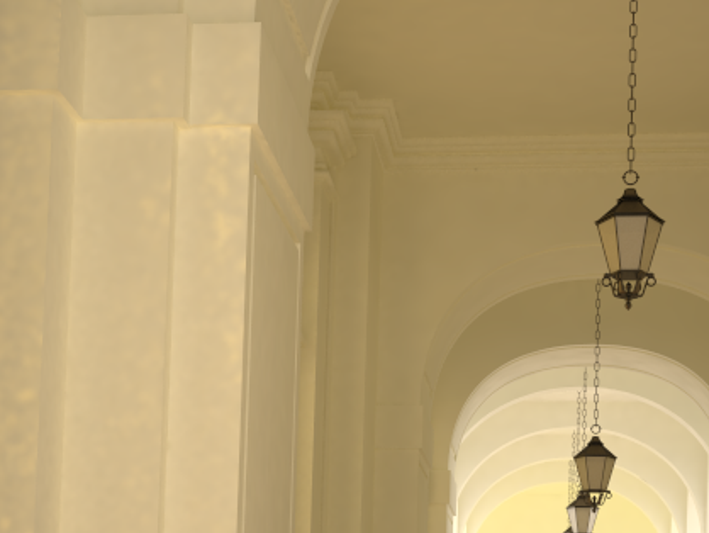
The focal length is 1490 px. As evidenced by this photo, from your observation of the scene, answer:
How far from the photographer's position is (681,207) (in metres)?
14.8

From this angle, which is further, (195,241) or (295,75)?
(295,75)

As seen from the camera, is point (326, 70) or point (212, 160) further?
point (326, 70)

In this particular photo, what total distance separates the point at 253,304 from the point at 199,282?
268mm

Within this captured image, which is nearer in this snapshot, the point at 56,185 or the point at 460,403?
the point at 56,185

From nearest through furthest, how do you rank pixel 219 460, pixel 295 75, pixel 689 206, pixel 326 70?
pixel 219 460 < pixel 295 75 < pixel 326 70 < pixel 689 206

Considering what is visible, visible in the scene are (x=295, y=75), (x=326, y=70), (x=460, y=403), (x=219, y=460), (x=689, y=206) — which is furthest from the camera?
(x=460, y=403)

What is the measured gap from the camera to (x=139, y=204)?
6.18 meters

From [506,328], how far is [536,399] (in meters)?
8.92

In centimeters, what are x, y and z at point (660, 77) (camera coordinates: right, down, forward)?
(265, -159, 1350)

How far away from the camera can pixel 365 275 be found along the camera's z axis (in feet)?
45.7

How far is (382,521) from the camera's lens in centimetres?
1428

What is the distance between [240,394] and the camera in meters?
6.02

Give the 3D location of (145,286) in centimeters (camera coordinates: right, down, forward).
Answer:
(-84, 8, 609)

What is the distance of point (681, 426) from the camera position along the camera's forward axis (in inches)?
1087

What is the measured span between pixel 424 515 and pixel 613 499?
85.5ft

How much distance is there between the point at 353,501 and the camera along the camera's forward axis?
13.4m

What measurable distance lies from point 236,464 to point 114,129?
1.45 meters

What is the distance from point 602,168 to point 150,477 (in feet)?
32.1

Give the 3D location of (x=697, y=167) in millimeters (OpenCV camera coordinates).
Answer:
(3308, -918, 14835)

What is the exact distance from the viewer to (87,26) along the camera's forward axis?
6377 mm

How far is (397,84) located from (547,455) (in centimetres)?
1899

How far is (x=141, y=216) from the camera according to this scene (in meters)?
6.17
